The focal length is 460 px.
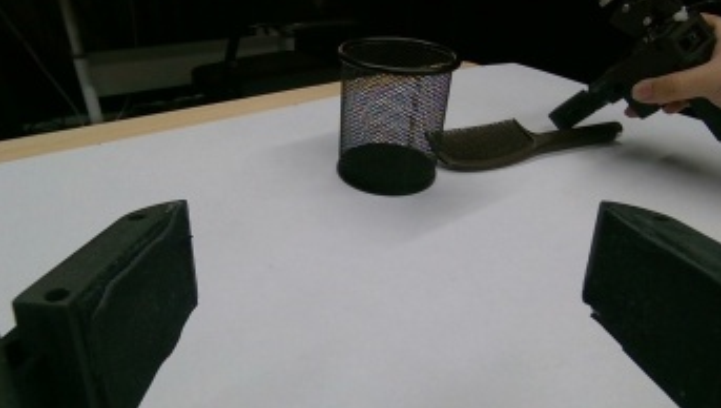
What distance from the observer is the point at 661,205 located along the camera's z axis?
375 millimetres

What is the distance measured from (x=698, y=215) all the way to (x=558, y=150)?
13.3 centimetres

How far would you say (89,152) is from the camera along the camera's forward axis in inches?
15.45

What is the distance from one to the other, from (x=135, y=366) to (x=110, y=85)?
1.754 meters

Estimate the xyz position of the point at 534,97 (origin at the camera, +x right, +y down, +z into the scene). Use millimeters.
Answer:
(222, -135, 585)

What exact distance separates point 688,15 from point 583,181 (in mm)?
152

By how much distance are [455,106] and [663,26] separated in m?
0.219

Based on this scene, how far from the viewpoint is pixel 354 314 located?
0.251m

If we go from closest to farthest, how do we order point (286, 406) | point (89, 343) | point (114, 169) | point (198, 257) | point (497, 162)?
point (89, 343)
point (286, 406)
point (198, 257)
point (114, 169)
point (497, 162)

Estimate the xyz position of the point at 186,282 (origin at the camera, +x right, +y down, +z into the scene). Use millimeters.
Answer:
(-36, 16, 93)

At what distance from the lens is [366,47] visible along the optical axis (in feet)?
1.184

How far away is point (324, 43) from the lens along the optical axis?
1.641 metres

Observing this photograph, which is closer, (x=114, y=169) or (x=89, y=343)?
(x=89, y=343)

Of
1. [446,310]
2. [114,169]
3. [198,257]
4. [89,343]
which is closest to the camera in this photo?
[89,343]

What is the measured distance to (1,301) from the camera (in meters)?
0.242

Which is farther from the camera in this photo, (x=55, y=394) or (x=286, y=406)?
(x=286, y=406)

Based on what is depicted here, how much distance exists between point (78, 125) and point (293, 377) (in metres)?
1.898

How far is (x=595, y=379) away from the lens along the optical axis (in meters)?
0.223

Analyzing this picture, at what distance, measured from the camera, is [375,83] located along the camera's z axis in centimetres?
31.5

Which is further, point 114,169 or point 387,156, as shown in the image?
point 114,169

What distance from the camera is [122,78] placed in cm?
157.9

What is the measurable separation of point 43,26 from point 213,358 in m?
1.771

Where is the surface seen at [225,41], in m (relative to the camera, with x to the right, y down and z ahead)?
(-0.507, -0.614, 1.745)
